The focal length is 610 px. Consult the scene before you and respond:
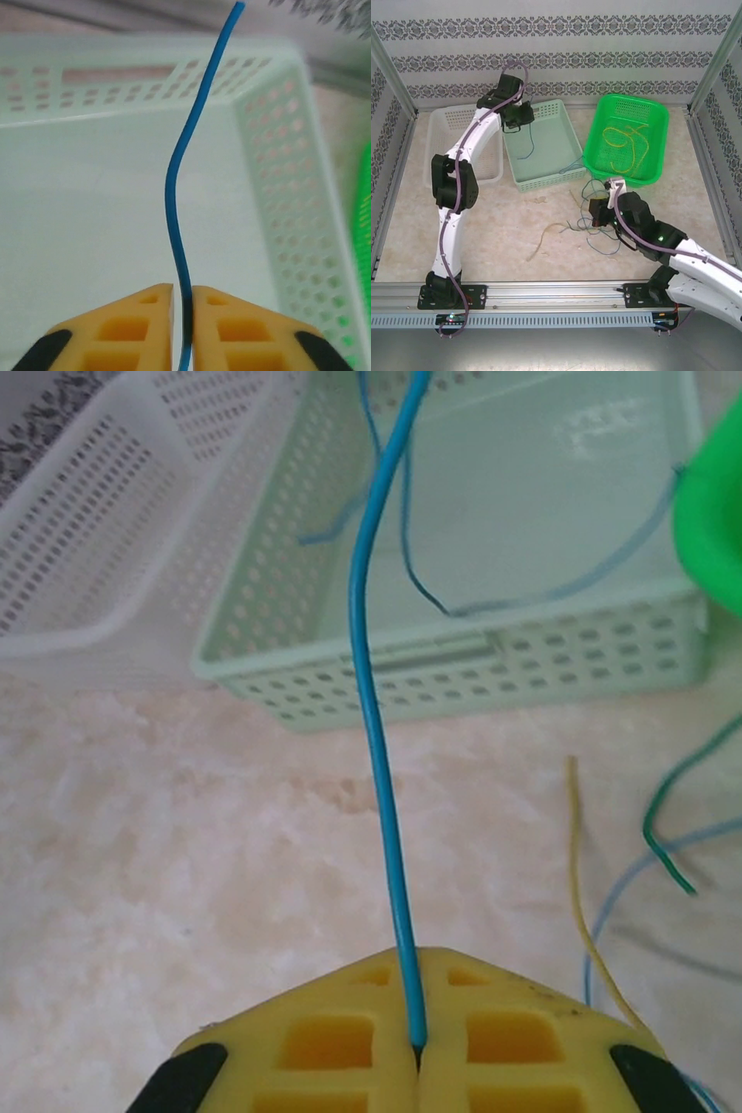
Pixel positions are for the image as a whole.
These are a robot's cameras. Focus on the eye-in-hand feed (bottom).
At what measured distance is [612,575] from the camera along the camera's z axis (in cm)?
33.1

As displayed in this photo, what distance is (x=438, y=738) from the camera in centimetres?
33.1

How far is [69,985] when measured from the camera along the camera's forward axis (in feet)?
1.184

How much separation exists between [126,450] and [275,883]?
485 millimetres

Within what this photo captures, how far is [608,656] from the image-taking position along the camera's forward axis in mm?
262

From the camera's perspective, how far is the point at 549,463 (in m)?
0.405

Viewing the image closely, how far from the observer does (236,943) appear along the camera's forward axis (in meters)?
0.322

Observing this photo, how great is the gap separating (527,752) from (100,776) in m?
0.315

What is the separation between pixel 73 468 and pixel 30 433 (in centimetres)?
21.3

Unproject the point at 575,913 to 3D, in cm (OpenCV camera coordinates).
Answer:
(8.6, 7.3, 24.9)

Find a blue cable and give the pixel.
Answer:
(367, 681)

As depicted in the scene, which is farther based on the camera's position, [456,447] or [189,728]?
[456,447]

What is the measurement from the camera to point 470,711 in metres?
0.326

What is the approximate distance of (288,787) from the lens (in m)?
0.364

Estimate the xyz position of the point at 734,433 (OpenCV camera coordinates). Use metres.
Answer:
(0.136, -0.116, 0.217)

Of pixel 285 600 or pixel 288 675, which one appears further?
pixel 285 600

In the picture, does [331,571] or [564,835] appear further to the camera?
[331,571]

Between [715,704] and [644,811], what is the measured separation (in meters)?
0.062
